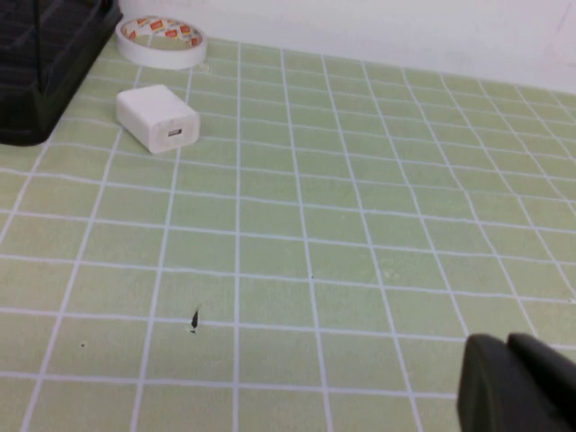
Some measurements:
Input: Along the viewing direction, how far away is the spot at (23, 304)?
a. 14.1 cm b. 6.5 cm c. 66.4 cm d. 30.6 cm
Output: d.
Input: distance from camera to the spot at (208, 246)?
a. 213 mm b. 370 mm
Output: b.
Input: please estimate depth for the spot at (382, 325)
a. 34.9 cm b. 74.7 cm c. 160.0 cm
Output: a.
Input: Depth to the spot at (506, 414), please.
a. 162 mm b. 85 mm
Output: b.
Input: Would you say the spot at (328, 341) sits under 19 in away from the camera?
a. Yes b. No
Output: a.
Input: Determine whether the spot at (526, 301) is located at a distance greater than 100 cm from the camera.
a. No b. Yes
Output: a.
